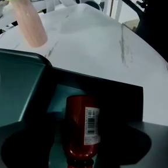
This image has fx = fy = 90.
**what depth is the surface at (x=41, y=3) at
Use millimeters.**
381

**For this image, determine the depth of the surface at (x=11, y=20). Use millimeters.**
386

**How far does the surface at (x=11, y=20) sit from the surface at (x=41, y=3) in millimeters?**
235

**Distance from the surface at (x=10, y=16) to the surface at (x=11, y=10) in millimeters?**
60

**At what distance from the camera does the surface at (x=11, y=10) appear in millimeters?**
368

